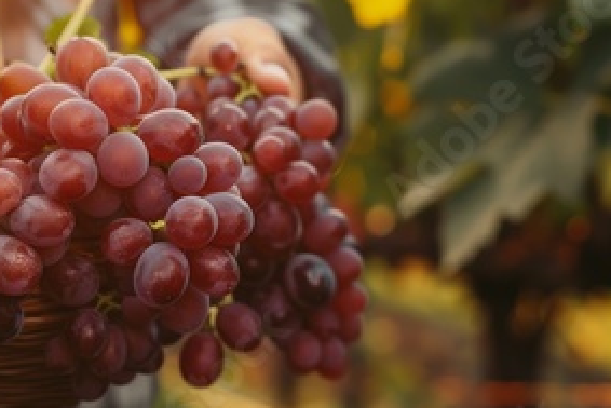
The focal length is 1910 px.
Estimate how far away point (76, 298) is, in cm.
78.7
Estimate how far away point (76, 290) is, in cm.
78.6
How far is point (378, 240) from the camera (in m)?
1.805
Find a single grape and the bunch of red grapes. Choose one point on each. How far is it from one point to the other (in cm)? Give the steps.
Single grape: pixel (160, 275), depth ≈ 76.8 cm
Bunch of red grapes: pixel (74, 206), depth ≈ 79.2 cm
Difference in the image plane ≈ 4.4 cm
Depth difference = 79.2 - 76.8 = 2.4 cm
Distance = sqrt(difference in the image plane^2 + depth difference^2) = sqrt(4.4^2 + 2.4^2) = 5.0 cm
